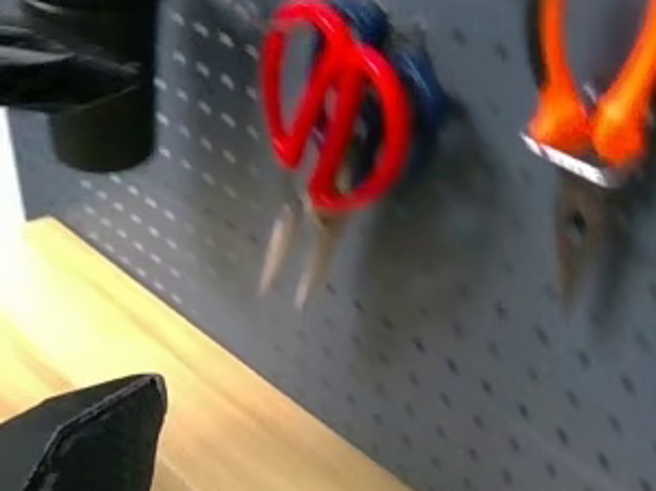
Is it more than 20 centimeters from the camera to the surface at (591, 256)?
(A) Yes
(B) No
A
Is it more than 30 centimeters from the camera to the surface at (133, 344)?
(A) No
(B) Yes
B
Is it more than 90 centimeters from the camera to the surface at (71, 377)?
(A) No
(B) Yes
A
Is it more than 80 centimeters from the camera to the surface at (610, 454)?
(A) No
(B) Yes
A
